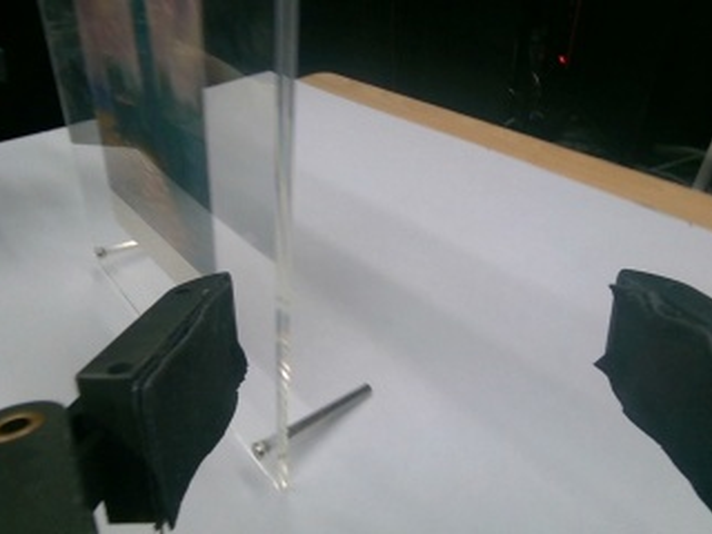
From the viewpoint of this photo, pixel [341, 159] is 491mm away.
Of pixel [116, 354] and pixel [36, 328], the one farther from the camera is pixel [36, 328].
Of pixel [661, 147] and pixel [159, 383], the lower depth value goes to pixel [159, 383].
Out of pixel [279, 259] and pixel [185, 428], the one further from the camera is pixel [279, 259].
